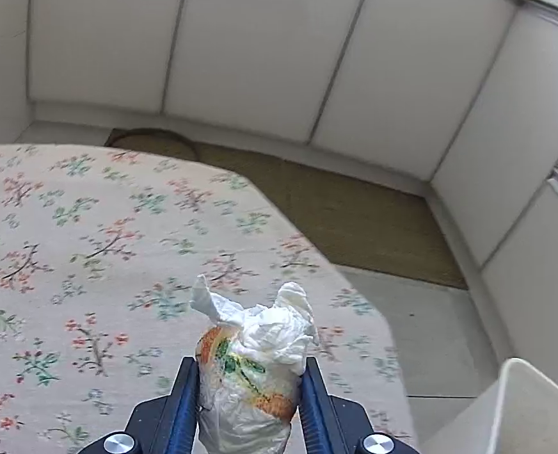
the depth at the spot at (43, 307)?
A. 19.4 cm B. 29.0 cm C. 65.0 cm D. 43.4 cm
B
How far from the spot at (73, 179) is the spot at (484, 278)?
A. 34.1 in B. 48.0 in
A
